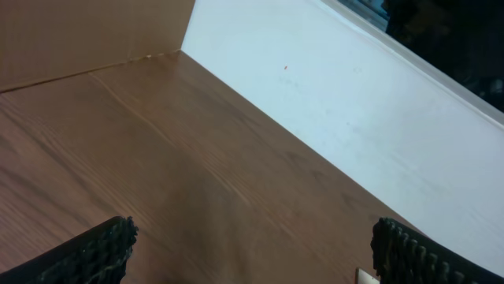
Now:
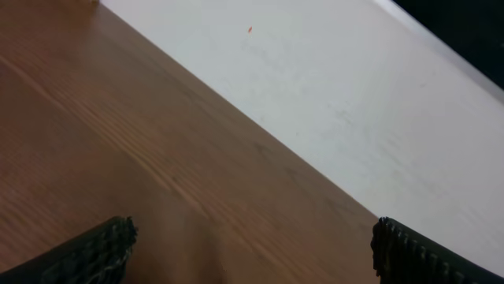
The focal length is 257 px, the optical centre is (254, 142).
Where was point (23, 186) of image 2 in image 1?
[167, 193]
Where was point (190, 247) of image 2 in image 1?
[242, 224]
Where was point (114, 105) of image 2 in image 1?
[198, 138]
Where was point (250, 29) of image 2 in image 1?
[286, 67]
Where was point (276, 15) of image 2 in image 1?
[304, 57]
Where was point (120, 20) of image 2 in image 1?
[195, 63]
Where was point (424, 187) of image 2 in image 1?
[431, 188]
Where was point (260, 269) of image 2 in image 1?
[282, 239]
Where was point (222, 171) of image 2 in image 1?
[263, 177]
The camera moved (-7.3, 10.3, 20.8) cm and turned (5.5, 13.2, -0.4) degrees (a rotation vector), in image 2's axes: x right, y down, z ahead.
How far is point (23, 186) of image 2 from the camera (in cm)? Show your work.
Match in image 1: (167, 193)
Lens distortion: small
Without the rotation = (167, 193) rotated by (-5.5, -13.2, 0.4) degrees = (90, 226)
Disparity in x = 90 − 23 = 67 px
Pixels from centre = 90 − 254 = -164 px
Depth = (focal length × move right − pixels from centre × move ahead) ÷ disparity = (257 × (-7.3) − (-164) × 20.8) ÷ 67 = (-1876.1 − (-3411.2)) ÷ 67 = 1535.1 ÷ 67 = 22.9 cm
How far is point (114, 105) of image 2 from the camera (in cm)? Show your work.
Match in image 1: (198, 138)
Lens distortion: small
Without the rotation = (198, 138) rotated by (-5.5, -13.2, 0.4) degrees = (131, 163)
Disparity in y = 163 − 105 = 58 px
Pixels from centre = 163 − 142 = 21 px
Depth = (focal length × move down − pixels from centre × move ahead) ÷ disparity = (257 × 10.3 − 21 × 20.8) ÷ 58 = (2647.1 − 436.8) ÷ 58 = 2210.3 ÷ 58 = 38.1 cm
